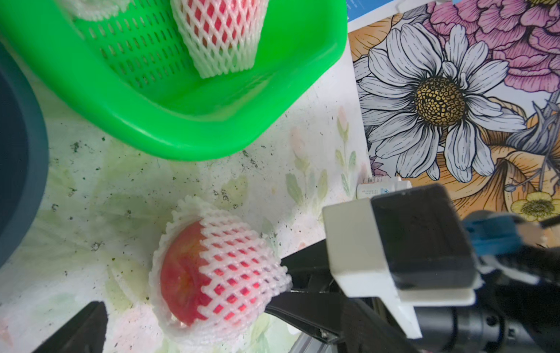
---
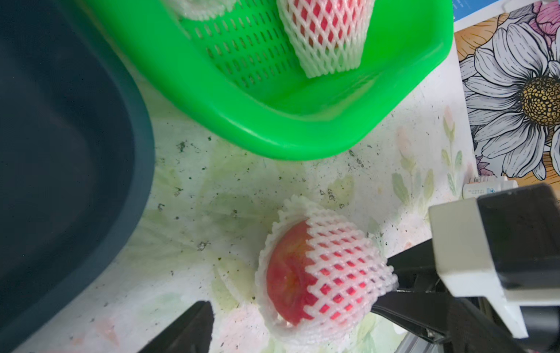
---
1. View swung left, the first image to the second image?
Yes
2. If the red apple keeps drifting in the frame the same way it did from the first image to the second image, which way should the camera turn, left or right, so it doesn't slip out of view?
Right
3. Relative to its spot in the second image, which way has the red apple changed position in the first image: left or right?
Left
